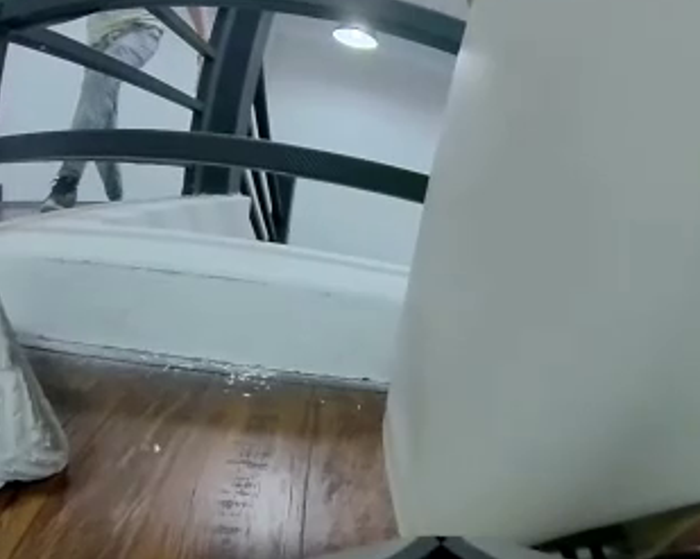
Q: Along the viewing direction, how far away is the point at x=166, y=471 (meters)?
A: 0.205 m
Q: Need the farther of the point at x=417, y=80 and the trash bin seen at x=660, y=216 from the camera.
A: The point at x=417, y=80
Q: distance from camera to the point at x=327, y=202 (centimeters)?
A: 290.9 cm
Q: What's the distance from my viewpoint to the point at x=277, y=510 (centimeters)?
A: 18.5 cm
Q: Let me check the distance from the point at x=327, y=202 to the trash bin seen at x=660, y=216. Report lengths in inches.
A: 114.3 in
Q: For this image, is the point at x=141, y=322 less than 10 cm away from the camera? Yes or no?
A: No
